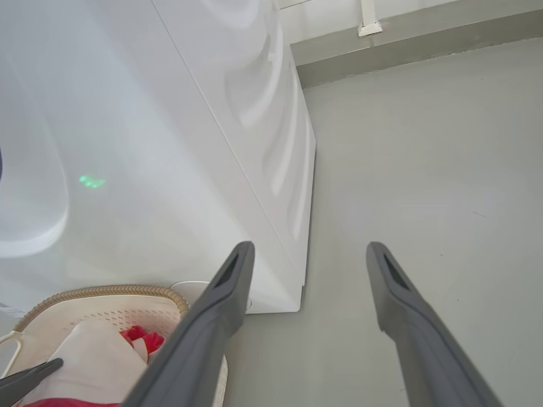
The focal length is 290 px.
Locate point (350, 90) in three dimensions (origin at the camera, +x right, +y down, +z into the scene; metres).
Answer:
(0.235, -0.335, 0.853)

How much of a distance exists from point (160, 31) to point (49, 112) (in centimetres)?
9.2

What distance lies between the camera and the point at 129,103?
7.56 inches

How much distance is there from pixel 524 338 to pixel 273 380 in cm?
31.6

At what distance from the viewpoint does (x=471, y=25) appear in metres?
0.747

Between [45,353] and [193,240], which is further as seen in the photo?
[45,353]

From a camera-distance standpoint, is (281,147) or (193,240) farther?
(281,147)

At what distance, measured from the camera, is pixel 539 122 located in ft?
1.683

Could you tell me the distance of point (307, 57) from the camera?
0.922 m

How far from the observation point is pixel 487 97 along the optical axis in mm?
620

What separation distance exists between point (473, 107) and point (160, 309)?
0.742 m

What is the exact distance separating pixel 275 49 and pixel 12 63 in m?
0.362

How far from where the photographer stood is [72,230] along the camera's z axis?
30.5 cm

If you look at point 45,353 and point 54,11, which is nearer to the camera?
point 54,11

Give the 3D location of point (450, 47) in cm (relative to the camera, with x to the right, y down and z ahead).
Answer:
(50.7, -44.8, 78.7)

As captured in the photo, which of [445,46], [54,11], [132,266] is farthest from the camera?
[445,46]

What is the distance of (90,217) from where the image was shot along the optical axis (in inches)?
11.25

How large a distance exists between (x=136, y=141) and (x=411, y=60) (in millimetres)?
884

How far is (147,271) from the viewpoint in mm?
349

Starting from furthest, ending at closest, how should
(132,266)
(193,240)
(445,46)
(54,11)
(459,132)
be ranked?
(445,46) → (459,132) → (132,266) → (193,240) → (54,11)

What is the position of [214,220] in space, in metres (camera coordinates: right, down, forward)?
(-0.051, 0.015, 0.263)

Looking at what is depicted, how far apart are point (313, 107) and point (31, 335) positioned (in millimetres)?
797

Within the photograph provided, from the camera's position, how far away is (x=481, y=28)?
29.31 inches
